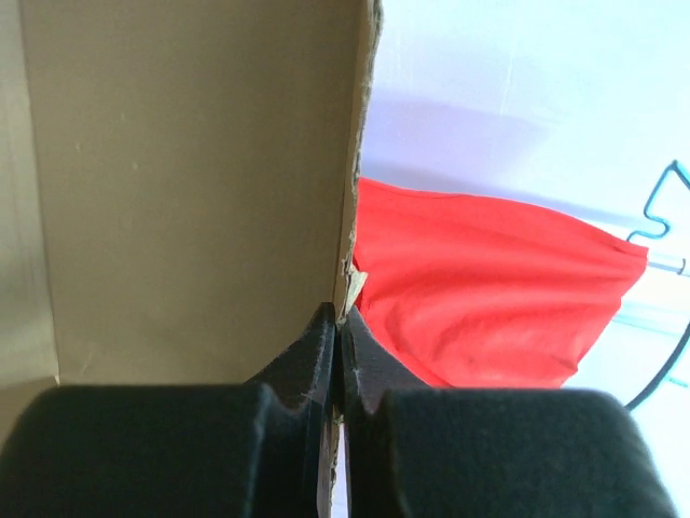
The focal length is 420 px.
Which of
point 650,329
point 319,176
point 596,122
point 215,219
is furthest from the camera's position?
point 650,329

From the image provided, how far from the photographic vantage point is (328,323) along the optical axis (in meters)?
0.121

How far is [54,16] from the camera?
0.186 meters

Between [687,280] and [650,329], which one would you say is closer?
[687,280]

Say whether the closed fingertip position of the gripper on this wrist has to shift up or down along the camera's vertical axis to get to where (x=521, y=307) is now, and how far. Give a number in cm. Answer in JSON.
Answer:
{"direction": "down", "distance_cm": 4.0}

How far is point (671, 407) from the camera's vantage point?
0.610m

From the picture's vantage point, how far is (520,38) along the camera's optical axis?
1.680ft

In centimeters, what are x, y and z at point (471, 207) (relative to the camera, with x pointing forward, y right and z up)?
(50.0, 15.5, 5.8)

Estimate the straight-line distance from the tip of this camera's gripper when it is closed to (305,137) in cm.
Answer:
7.3

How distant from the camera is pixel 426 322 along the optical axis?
0.527 metres

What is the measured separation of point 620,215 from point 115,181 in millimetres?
691

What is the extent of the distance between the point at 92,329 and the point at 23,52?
0.147 m

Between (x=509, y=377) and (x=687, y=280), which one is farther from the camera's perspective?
(x=687, y=280)

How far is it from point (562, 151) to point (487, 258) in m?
0.234

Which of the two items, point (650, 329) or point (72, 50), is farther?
point (650, 329)

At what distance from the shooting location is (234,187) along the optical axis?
191mm

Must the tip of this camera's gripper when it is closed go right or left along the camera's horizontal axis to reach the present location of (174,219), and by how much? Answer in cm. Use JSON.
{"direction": "left", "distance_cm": 7.6}

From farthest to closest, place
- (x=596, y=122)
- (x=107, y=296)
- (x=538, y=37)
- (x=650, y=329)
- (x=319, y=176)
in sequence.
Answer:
(x=650, y=329) → (x=596, y=122) → (x=538, y=37) → (x=107, y=296) → (x=319, y=176)

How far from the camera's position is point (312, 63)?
0.164 m

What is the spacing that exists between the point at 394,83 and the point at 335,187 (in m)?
0.505

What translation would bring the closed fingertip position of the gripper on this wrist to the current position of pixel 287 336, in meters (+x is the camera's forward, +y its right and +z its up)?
(0.051, -0.020, -0.018)

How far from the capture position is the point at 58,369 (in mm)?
261

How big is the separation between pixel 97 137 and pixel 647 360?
0.897 m

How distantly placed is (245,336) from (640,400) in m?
0.498

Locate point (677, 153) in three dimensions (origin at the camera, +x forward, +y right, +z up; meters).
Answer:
(0.544, 0.440, 0.135)

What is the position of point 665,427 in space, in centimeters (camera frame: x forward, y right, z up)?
(61.8, 48.2, -25.5)

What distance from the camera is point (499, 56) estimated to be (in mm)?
537
